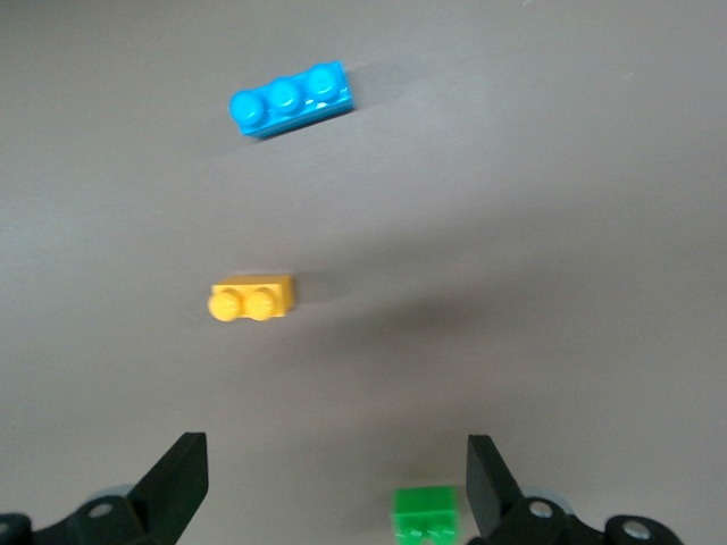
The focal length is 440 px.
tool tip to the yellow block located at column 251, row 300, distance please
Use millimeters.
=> about 240 mm
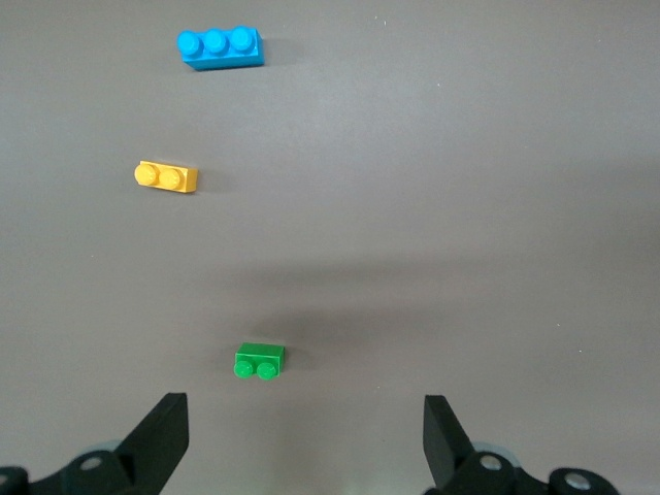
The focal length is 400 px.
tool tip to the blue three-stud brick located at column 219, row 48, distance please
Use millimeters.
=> about 448 mm
